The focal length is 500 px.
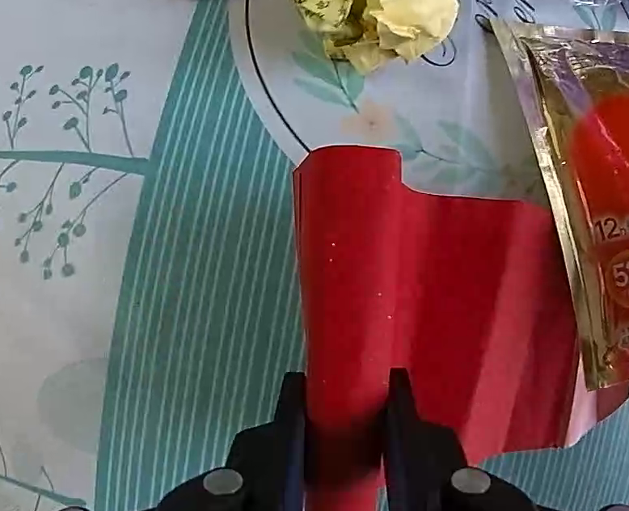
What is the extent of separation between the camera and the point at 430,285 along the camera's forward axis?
150 millimetres

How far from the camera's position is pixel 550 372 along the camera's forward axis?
16.0 cm

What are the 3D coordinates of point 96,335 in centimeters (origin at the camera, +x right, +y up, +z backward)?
(-7.6, -2.8, -16.0)

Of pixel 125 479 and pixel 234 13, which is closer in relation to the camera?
pixel 125 479

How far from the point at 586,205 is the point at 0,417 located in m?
0.233

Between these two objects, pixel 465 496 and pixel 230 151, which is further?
pixel 230 151

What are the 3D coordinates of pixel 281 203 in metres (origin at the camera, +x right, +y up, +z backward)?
(-0.011, 0.018, -0.171)

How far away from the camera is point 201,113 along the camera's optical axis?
0.171 m

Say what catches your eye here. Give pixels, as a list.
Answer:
- red folded card (419,298)

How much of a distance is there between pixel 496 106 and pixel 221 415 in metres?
0.155

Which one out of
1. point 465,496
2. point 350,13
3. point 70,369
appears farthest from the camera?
point 70,369

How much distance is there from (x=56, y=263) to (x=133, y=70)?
77 millimetres

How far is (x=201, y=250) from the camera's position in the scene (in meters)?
0.167

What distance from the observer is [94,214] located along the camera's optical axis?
0.538ft

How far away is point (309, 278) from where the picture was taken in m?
0.107

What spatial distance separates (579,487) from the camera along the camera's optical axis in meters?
0.170

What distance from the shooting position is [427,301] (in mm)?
149

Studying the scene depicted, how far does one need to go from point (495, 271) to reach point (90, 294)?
5.42 inches
